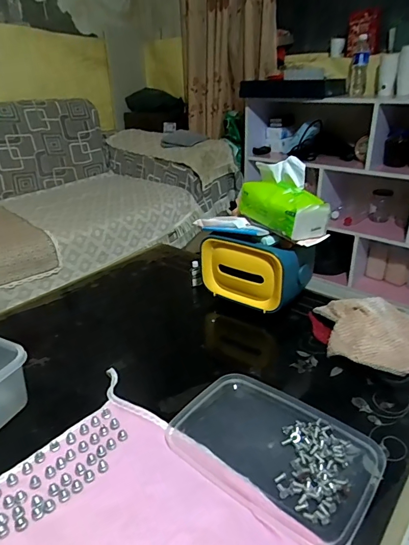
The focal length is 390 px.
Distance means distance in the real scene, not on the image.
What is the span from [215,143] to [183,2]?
114.3 cm

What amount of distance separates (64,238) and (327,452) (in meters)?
1.17

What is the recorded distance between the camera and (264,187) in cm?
68.1

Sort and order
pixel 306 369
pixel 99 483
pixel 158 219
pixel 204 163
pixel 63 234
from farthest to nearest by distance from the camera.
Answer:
pixel 204 163
pixel 158 219
pixel 63 234
pixel 306 369
pixel 99 483

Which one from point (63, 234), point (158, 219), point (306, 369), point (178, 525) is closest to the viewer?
point (178, 525)

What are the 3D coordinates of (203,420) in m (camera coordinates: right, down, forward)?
(-0.002, 0.198, 0.523)

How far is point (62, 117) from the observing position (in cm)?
211.2

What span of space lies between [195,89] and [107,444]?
7.944 ft

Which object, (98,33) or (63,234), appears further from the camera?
(98,33)

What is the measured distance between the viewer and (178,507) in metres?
0.42

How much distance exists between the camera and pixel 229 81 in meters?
2.41

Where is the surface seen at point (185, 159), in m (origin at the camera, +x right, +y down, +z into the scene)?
(-0.092, -0.547, 1.884)

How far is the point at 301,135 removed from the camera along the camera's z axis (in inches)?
86.88

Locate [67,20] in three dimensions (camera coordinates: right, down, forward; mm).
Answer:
(-783, -1446, 2236)

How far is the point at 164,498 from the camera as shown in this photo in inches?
16.90

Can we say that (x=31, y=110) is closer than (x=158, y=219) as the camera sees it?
No

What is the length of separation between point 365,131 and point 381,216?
554mm

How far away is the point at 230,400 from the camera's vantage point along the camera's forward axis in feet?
1.83

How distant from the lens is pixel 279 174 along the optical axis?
72.4cm

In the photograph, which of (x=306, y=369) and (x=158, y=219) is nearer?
(x=306, y=369)

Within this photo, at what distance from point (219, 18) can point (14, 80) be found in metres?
1.22

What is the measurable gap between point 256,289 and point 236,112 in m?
1.98

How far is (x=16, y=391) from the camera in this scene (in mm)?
557
